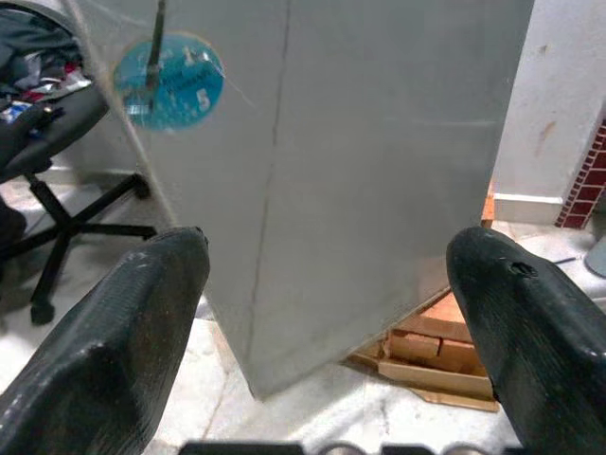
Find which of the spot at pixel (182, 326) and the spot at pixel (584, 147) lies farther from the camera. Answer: the spot at pixel (584, 147)
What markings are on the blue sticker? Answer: White numbers
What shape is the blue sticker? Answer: Round
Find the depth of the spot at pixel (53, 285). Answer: 1183mm
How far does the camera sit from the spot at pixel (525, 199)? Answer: 1031mm
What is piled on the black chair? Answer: A pile of clothes or fabric is on the black chair.
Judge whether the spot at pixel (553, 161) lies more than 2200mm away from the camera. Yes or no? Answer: no
